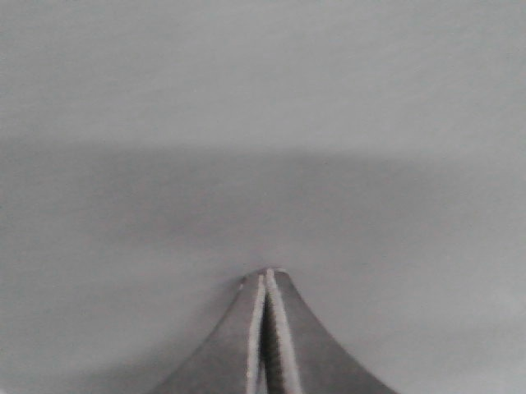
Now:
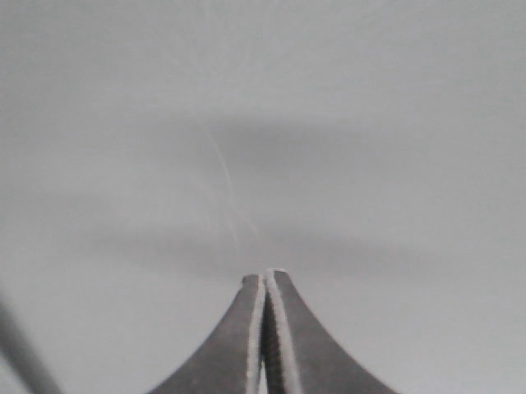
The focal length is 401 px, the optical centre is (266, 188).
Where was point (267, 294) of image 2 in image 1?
on the gripper
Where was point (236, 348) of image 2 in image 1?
on the gripper
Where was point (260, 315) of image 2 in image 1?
on the gripper
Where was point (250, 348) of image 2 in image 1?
on the gripper
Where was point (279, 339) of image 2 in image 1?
on the gripper
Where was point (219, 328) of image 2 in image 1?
on the gripper
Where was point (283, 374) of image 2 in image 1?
on the gripper
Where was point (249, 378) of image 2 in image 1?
on the gripper
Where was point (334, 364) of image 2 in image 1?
on the gripper
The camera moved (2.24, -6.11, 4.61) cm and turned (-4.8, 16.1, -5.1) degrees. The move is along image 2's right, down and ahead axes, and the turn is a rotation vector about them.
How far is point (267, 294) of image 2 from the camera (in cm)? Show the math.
Same point in image 1: it moves with the camera, so can't triangulate
Depth by eye: about 9.7 cm
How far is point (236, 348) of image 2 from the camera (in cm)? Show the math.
Same point in image 1: it moves with the camera, so can't triangulate
Depth by eye: about 7.5 cm
